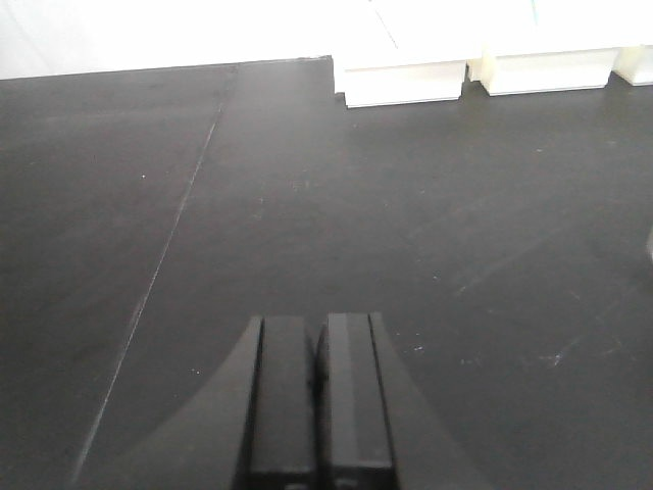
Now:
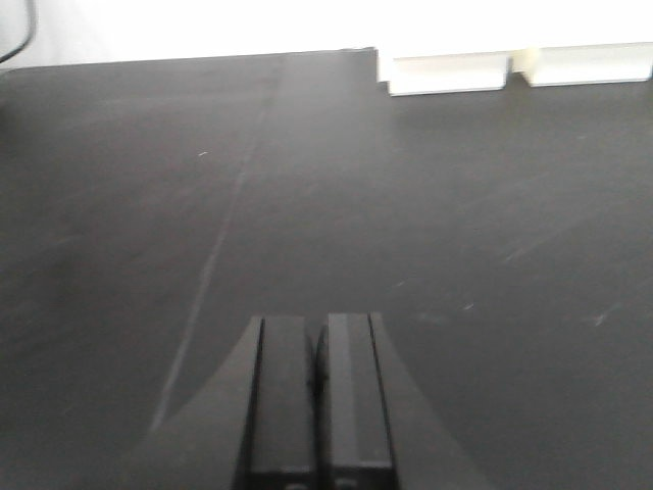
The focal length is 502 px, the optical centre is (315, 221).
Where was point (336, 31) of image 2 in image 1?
[291, 39]
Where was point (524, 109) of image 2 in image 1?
[481, 121]
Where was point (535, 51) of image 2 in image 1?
[491, 59]
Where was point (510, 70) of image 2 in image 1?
[468, 79]
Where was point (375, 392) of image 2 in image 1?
on the gripper
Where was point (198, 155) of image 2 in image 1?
[139, 178]
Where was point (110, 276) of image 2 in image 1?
[31, 323]
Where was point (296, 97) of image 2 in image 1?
[248, 111]
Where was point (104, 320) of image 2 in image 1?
[20, 377]
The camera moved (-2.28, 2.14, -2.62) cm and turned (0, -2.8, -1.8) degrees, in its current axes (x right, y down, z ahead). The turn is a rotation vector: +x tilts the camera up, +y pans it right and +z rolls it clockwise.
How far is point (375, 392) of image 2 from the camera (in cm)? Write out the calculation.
Same point in image 1: it moves with the camera, so can't triangulate
Depth by eye ≈ 8.6 cm
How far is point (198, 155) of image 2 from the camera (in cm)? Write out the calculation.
Same point in image 1: (139, 178)
Lens distortion: small
With the camera's turn undone = (139, 178) rotated by (0, 2.8, 1.8) degrees = (168, 174)
Parallax in x = 168 − 198 = -30 px
Pixels from centre = 168 − 315 = -147 px
Depth = (focal length × move right − pixels from centre × move ahead) ÷ parallax = (502 × (-2.28) − (-147) × (-2.62)) ÷ (-30) = (-1144.56 − 385.14) ÷ (-30) = -1529.7 ÷ (-30) = 51.0 cm
